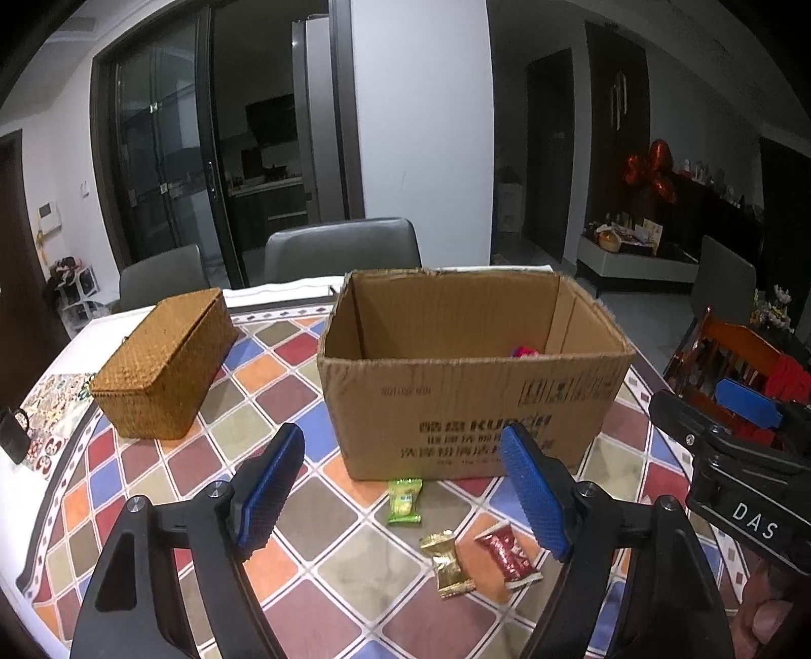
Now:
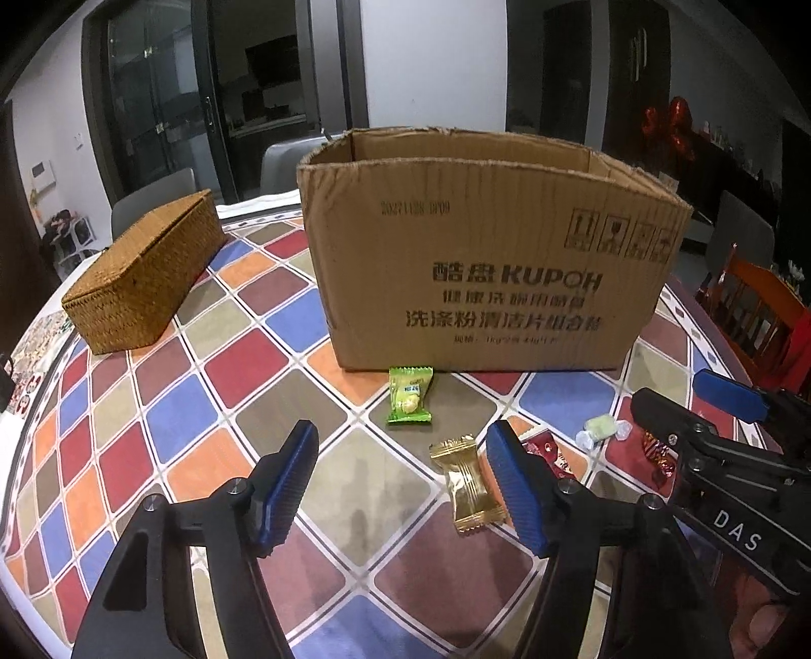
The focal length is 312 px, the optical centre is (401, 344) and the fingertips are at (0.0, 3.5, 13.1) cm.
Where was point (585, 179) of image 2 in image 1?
[535, 362]
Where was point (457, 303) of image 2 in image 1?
[438, 443]
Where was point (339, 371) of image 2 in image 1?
[349, 480]
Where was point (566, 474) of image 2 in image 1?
[520, 558]
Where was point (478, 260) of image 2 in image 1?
[452, 419]
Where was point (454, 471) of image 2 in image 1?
[437, 556]
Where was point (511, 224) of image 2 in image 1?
[476, 397]
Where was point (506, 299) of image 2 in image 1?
[475, 439]
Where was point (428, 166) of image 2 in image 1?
[414, 367]
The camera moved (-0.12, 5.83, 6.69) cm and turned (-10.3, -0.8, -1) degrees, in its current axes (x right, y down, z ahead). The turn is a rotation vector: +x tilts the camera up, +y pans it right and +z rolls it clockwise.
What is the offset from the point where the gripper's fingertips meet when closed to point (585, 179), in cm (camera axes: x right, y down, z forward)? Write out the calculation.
In image 1: (535, 362)
Lens distortion: too large to triangulate
Depth ≈ 11.4 cm
Right of the camera ≈ 8.7 cm
Down from the camera ≈ -7.9 cm
From the fingertips = (right, down, depth) − fingertips = (8.7, -7.9, 11.4) − (0.0, 3.5, 13.1) = (8.7, -11.4, -1.7) cm
Would closing now pinch that exact spot? no
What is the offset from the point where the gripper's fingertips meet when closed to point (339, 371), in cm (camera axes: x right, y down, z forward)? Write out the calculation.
In image 1: (349, 480)
Lens distortion: too large to triangulate
Depth ≈ 23.6 cm
Right of the camera = (x − centre x) × depth / focal length = (339 − 401) × 23.6 / 312 = -4.7 cm
Down from the camera = (y − centre y) × depth / focal length = (371 − 344) × 23.6 / 312 = 2.0 cm
From the fingertips = (right, down, depth) − fingertips = (-4.7, 2.0, 23.6) − (0.0, 3.5, 13.1) = (-4.7, -1.5, 10.5) cm
Would closing now pinch that exact spot? no
